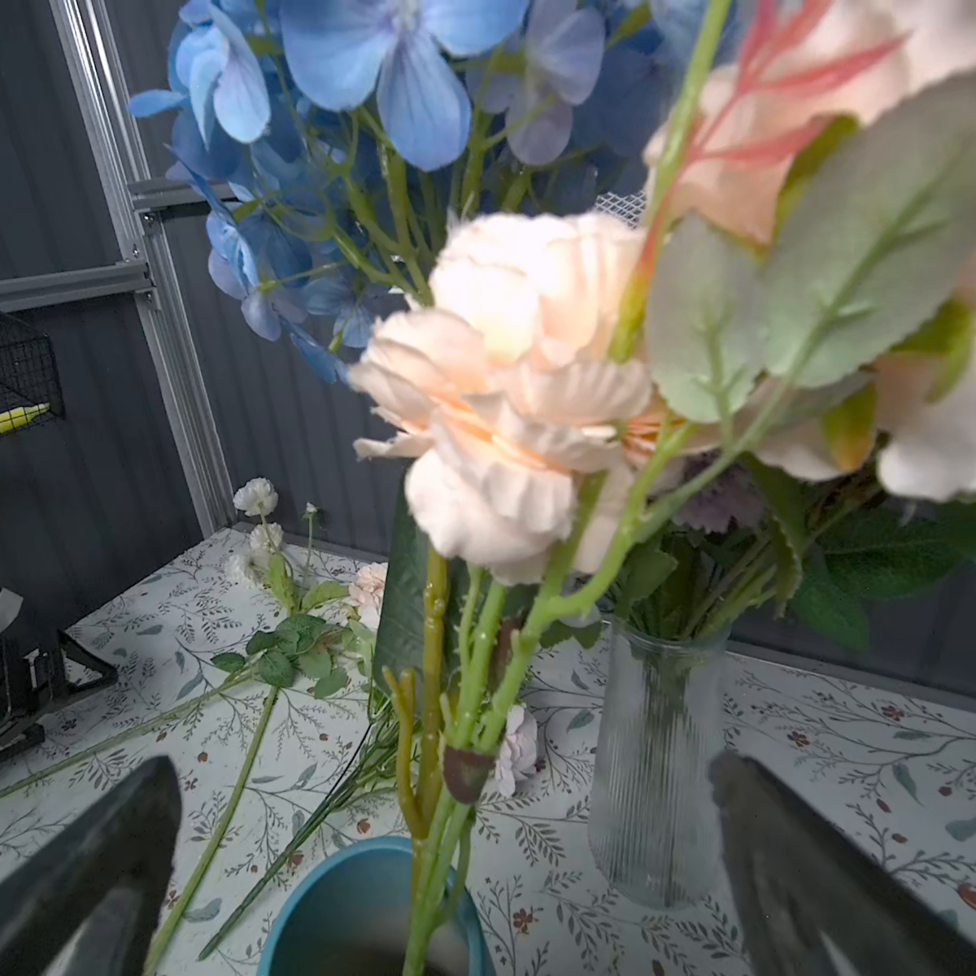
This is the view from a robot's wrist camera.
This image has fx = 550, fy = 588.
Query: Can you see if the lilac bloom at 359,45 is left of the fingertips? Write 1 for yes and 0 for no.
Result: 1
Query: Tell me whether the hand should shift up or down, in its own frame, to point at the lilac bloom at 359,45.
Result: up
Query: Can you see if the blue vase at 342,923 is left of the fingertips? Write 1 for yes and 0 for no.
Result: 1
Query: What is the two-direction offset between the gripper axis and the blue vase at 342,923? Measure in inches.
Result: 1.6 to the left, 5.2 down
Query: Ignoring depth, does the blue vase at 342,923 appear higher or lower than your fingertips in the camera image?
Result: lower
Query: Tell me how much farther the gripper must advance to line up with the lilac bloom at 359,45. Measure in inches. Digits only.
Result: 2.9
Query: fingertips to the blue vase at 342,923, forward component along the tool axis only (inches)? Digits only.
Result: 1.8
